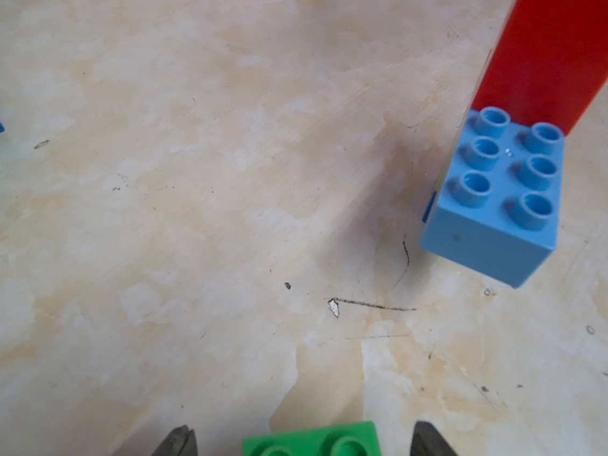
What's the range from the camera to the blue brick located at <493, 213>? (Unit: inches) 3.9 in
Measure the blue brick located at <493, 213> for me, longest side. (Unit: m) 0.047 m
